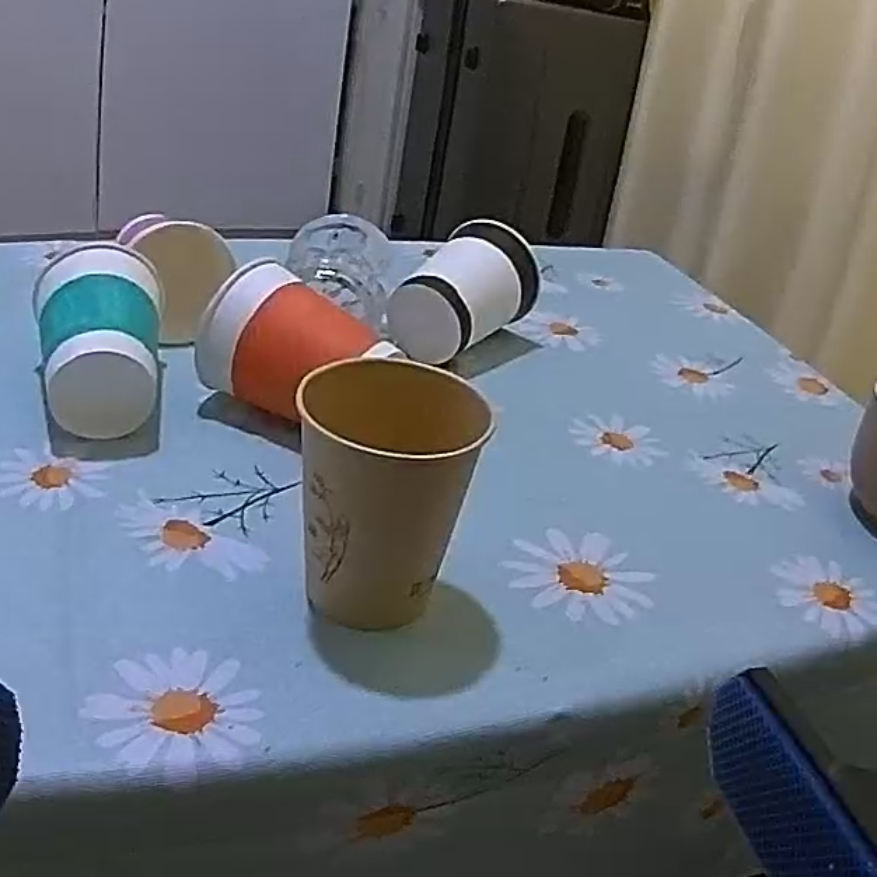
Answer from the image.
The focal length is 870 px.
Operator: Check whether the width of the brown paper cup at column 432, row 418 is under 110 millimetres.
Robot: yes
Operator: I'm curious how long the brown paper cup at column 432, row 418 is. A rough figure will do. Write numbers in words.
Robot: one hundred two millimetres
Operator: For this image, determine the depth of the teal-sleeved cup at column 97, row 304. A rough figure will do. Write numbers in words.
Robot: four hundred twelve millimetres
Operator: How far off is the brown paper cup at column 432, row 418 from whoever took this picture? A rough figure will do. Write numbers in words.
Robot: three hundred thirty-one millimetres
